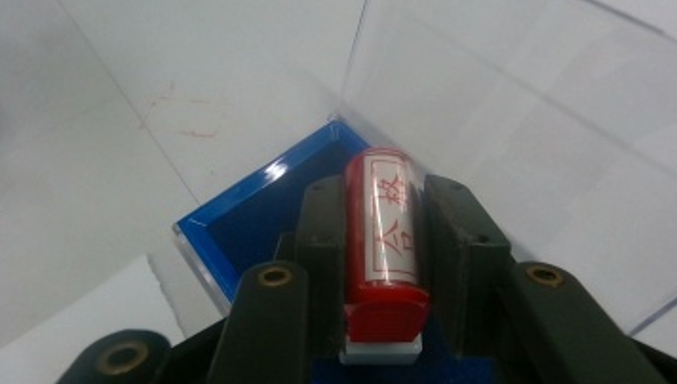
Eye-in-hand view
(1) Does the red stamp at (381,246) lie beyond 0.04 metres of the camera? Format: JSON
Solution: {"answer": true}
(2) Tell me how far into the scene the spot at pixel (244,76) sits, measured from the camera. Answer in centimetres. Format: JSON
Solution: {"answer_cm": 23.2}
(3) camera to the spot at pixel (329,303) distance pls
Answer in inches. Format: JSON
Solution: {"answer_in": 3.0}
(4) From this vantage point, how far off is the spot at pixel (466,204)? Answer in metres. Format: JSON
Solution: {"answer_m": 0.088}
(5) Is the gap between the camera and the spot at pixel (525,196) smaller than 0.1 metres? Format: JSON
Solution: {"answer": false}
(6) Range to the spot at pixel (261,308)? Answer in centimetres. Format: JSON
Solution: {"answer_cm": 6.3}
